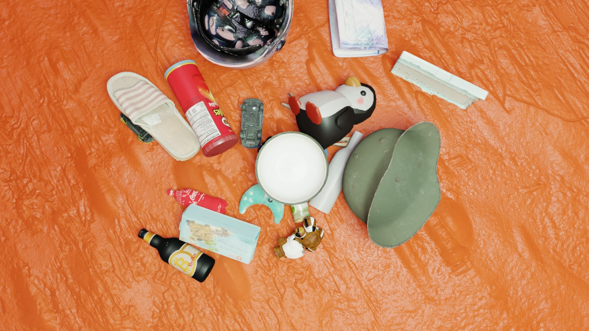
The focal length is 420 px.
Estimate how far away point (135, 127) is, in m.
0.990
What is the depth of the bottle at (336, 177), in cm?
95.5
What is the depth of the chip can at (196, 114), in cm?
97.5
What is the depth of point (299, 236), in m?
0.904
